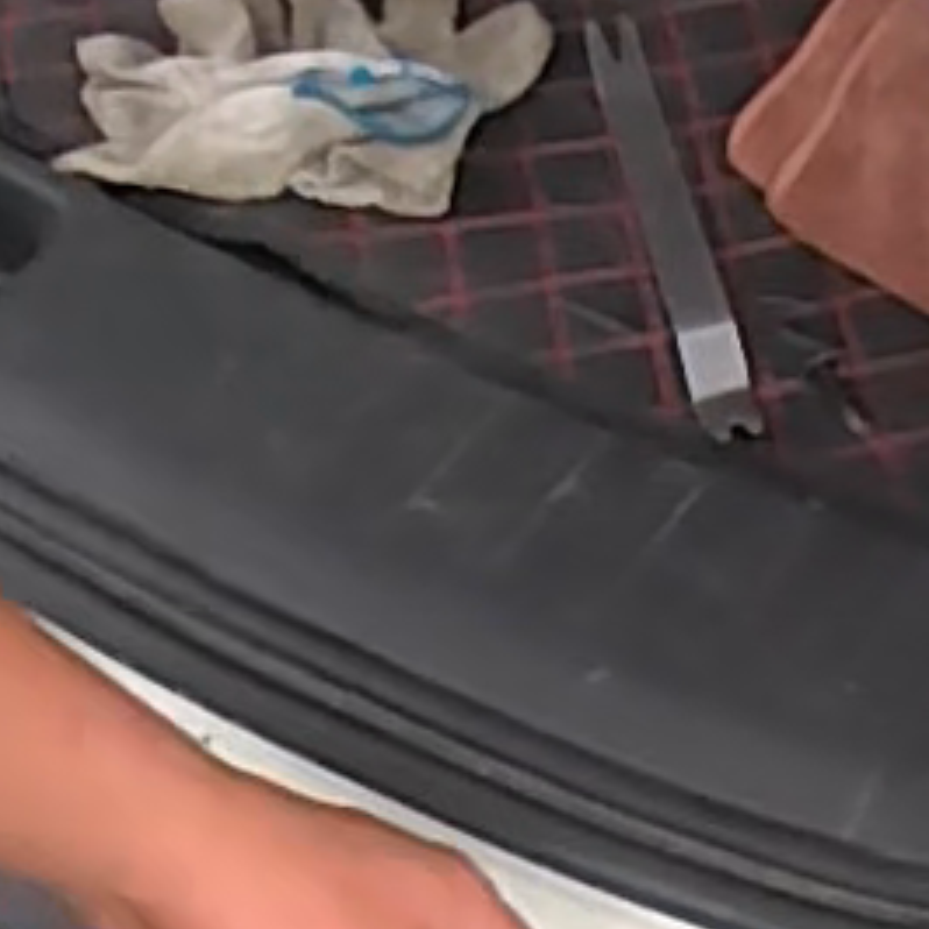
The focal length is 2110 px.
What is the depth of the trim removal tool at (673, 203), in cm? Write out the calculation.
Edge pixels: (612, 23), (734, 437)
Physical size across the view ≈ 16.8 cm
Size in pixels = √((734 − 612)² + (437 − 23)²) = 432 px
Distance = focal length × physical size / size in pixels = 2110 × 16.8 / 432 = 82.1 cm
